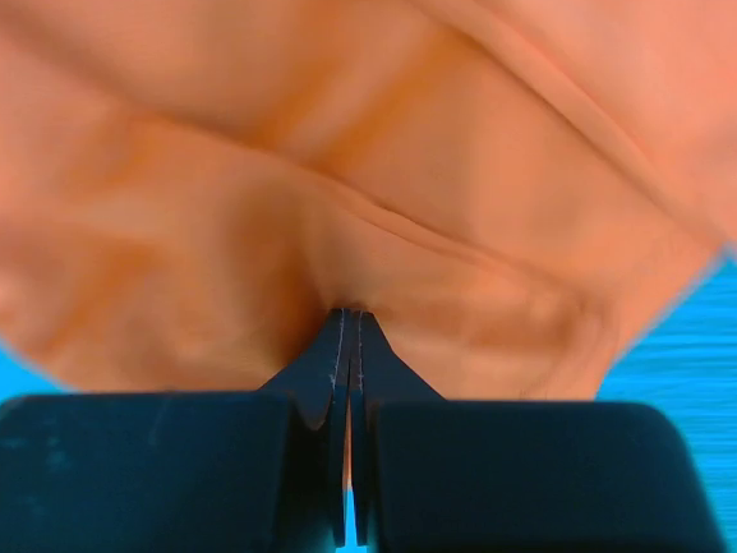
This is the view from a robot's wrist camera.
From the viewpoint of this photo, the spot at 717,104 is 13.4 cm away.
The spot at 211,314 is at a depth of 15.2 cm.
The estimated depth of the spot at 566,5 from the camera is 11.7 cm.
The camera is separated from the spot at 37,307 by 14.4 cm.
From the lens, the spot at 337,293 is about 14.5 cm away.
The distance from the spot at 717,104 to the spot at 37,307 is 19.9 cm.
